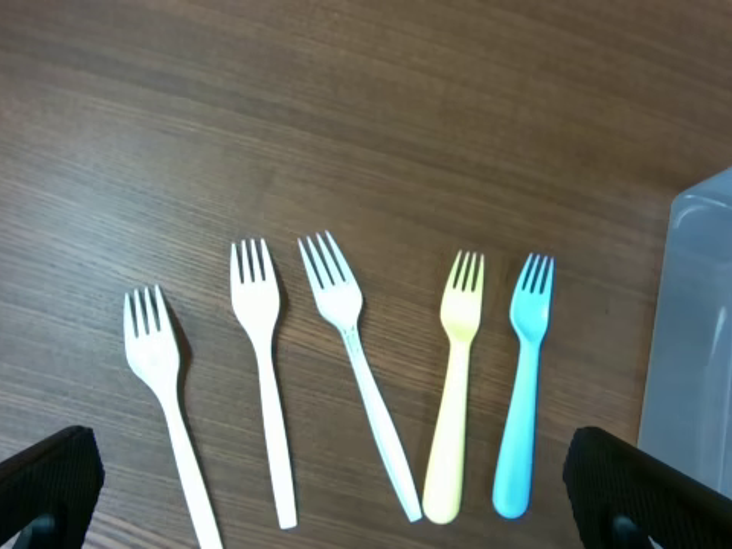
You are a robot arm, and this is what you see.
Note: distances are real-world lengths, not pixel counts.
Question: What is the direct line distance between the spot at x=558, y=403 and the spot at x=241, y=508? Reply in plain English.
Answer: They're about 7.9 inches apart.

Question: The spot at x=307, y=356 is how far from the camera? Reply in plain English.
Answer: Somewhere near 11.6 inches.

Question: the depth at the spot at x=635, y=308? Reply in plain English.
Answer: Estimated at 13.3 inches.

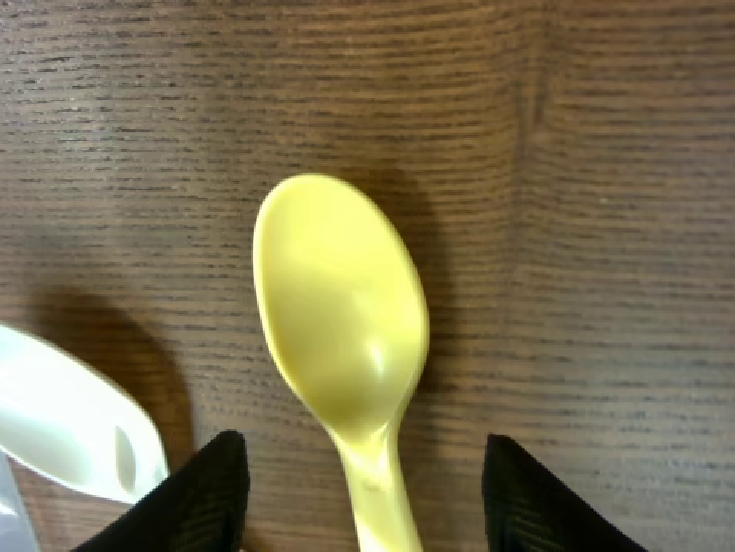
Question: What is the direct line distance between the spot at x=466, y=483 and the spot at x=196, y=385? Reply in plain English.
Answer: They're about 2.7 inches apart.

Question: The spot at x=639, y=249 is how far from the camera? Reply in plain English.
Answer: Somewhere near 3.8 inches.

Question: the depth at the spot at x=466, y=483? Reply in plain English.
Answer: Estimated at 4.6 inches.

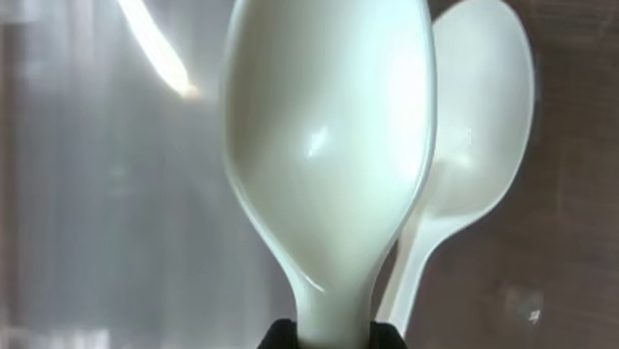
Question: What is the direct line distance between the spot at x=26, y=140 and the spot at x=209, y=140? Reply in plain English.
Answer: They're about 3.0 inches apart.

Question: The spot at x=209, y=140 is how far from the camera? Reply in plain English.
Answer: Somewhere near 6.8 inches.

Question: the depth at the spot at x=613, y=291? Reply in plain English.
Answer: Estimated at 5.6 inches.

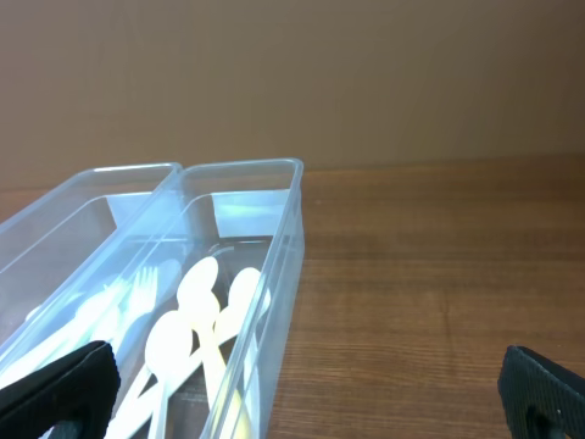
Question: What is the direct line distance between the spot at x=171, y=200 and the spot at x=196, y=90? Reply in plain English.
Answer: They're about 9.7 inches apart.

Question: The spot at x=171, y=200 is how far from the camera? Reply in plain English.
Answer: Somewhere near 15.9 inches.

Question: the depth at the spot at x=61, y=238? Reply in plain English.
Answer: Estimated at 16.5 inches.

